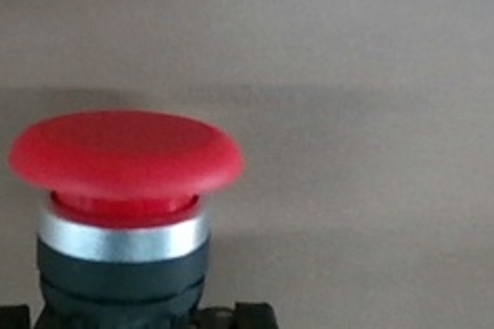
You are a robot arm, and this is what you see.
Q1. From the image, estimate how long the red-capped button at (122,168) really is. Measure in cm. Just the number.
A1. 3.8

